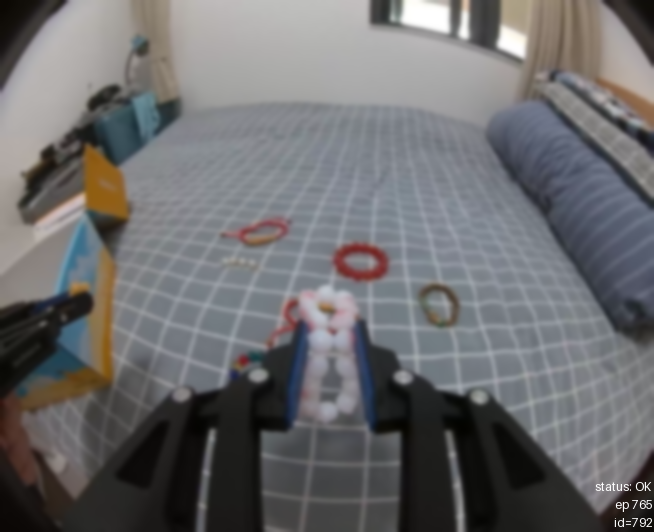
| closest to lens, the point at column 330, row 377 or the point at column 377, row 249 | point at column 330, row 377 |
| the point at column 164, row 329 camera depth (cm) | 25.4 |
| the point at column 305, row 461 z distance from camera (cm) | 17.3 |
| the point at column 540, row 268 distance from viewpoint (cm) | 34.6 |
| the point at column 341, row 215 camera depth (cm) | 43.8 |
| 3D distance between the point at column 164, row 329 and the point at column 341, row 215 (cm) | 33.4 |
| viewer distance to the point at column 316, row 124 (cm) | 80.7 |
